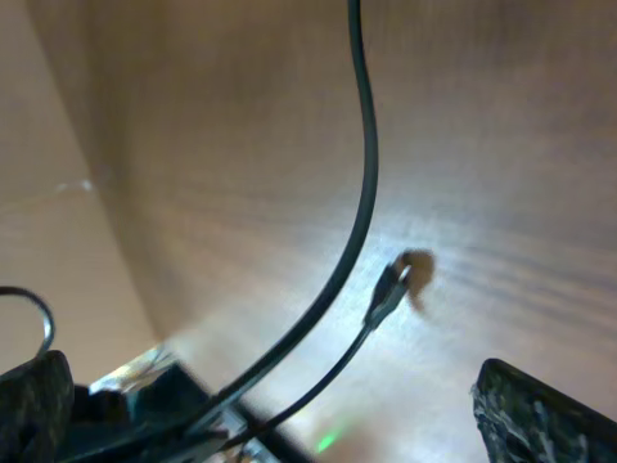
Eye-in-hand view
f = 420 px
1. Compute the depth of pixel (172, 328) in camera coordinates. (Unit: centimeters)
About 76.9 cm.
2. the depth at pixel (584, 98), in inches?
Around 6.3 in.
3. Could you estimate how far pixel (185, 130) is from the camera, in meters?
0.407 m, roughly.
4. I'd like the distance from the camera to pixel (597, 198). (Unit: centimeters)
It's about 17.0 cm away.
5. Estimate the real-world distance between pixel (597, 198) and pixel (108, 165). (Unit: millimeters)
Straight line: 668 mm.
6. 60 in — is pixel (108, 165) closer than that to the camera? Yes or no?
Yes
